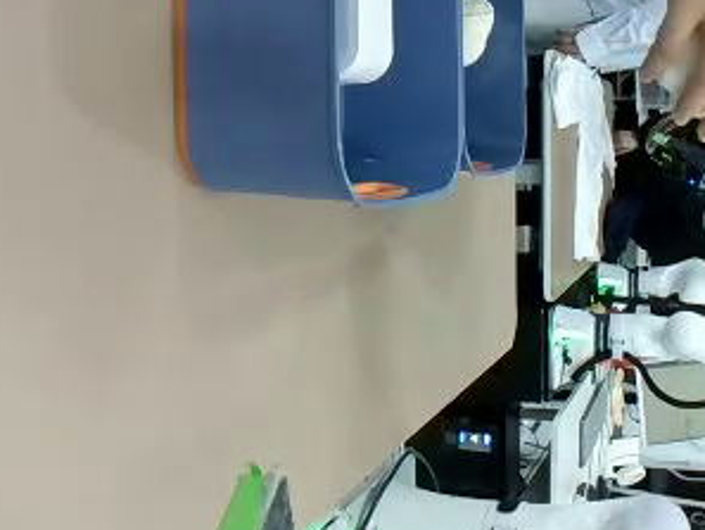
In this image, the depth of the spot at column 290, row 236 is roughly 558 millimetres.
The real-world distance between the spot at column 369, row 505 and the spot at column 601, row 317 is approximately 1356 millimetres.
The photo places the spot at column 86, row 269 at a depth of 379 millimetres.
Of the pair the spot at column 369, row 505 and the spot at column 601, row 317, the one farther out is the spot at column 601, row 317.
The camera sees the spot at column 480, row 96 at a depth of 782 millimetres.
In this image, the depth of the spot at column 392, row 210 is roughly 722 millimetres.
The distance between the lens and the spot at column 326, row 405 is 604 millimetres.
